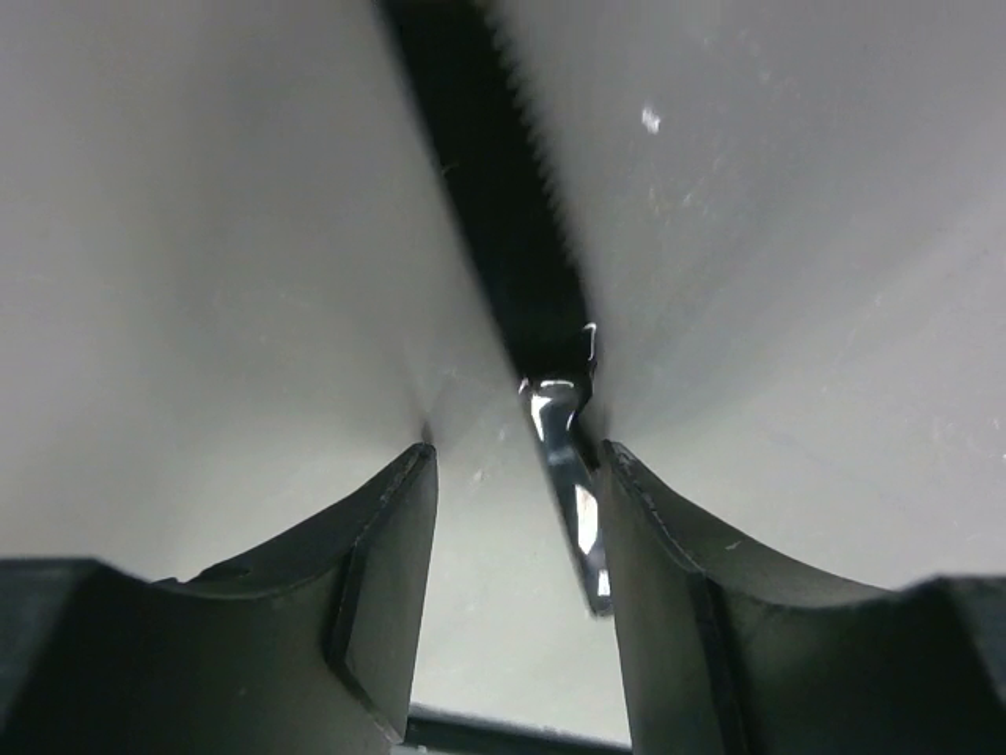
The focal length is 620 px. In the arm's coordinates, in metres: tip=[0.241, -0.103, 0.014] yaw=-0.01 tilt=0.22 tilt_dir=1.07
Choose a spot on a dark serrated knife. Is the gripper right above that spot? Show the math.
Dark serrated knife: pixel (466, 93)
Spot straight below the gripper: (513, 445)
Error right in the picture ~ -0.007 m
Error up in the picture ~ 0.083 m
Picture right, in the arm's axes = (cos(yaw), sin(yaw)) = (cos(-0.01), sin(-0.01)) = (1.000, -0.010)
Picture up, in the arm's axes = (-sin(yaw), cos(yaw)) = (0.010, 1.000)
Move = error right * picture right + error up * picture up = -0.007 * (1.000, -0.010) + 0.083 * (0.010, 1.000) = (-0.006, 0.083) m
New position = tip + move = (0.241, -0.103) + (-0.006, 0.083) = (0.235, -0.020) m
Distance to move = sqrt((-0.006)**2 + 0.083**2) = 0.083 m
Lined up (within 0.02 m)? 0.083 >= 0.02, so no
